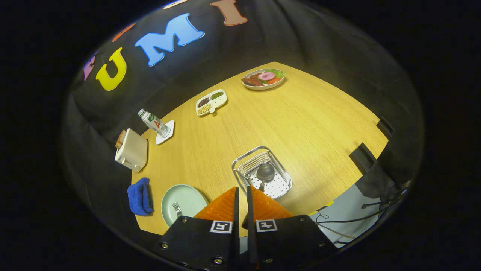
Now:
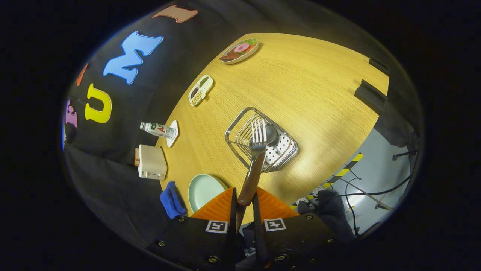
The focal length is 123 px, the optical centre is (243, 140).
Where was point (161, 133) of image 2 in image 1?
[156, 127]
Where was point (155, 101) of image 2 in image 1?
[162, 94]
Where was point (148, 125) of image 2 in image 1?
[147, 114]
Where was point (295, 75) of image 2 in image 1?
[306, 124]
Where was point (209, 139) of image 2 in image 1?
[203, 155]
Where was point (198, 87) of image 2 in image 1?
[209, 99]
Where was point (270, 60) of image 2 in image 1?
[288, 101]
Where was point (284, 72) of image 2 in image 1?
[297, 117]
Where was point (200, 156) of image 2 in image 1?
[187, 167]
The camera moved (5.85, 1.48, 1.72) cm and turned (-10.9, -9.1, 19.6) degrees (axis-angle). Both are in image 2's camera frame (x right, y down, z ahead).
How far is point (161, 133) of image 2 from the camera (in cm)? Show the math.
Same point in image 1: (156, 127)
Lens distortion: too large to triangulate
Estimated depth ≈ 56.4 cm
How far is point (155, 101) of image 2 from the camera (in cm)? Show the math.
Same point in image 1: (162, 94)
Lens distortion: too large to triangulate
Estimated depth ≈ 65.5 cm
